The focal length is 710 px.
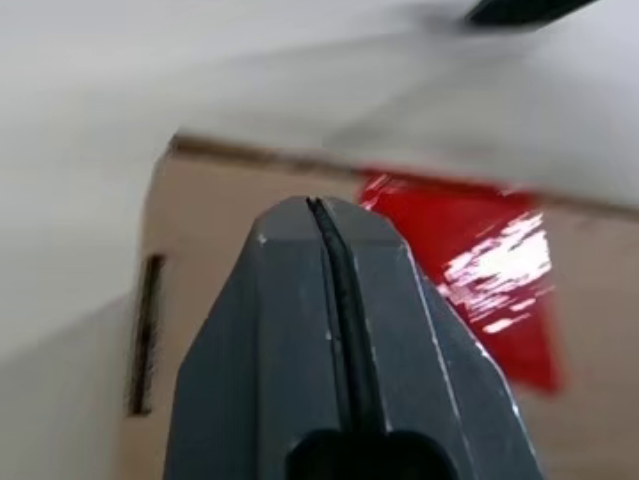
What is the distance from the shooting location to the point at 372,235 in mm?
77

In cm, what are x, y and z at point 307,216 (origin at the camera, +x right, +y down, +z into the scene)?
(-0.2, -0.3, 8.2)

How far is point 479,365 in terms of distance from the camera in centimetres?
6.5

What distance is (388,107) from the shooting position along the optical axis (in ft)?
0.852

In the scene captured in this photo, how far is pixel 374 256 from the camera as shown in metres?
0.073

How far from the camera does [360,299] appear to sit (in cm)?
6.7

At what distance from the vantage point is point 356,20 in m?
0.285

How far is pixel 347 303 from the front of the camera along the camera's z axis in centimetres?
6.8

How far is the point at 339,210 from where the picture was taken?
0.277 feet

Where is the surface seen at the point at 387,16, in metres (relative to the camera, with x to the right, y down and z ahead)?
(0.028, -0.093, 0.288)

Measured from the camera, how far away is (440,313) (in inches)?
2.73

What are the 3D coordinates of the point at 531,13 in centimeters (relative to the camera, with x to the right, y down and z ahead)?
(7.8, -8.4, 25.9)
